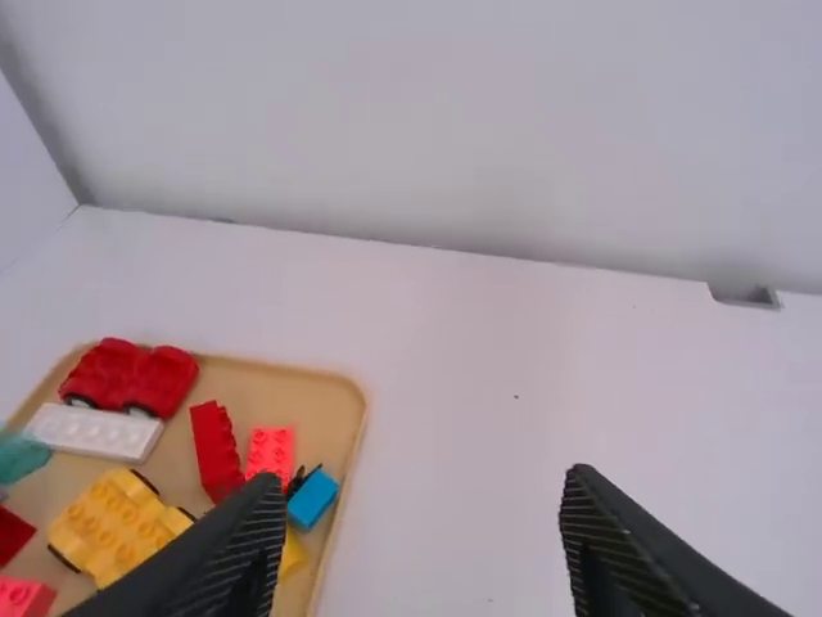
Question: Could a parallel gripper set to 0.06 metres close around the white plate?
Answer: Yep.

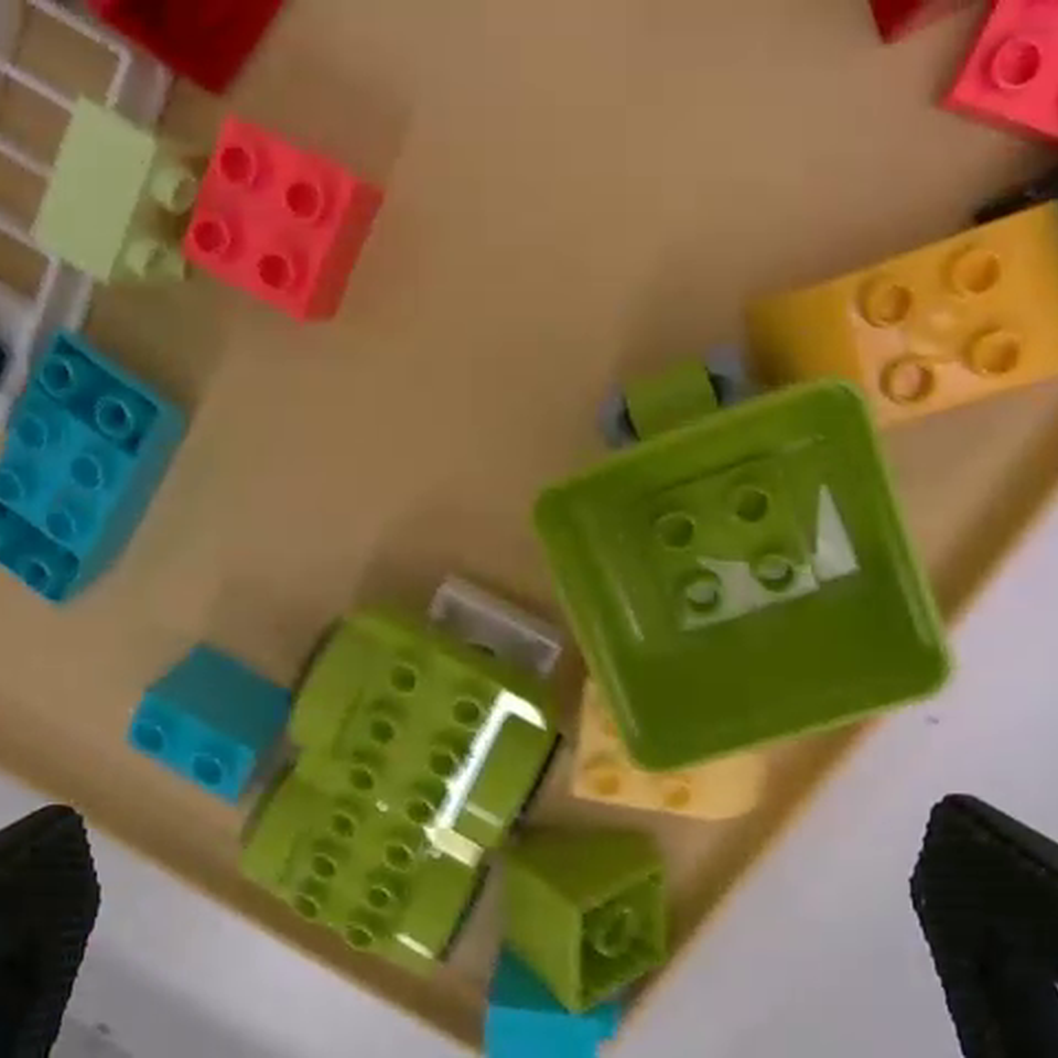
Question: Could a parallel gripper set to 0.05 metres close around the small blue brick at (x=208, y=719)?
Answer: Yep.

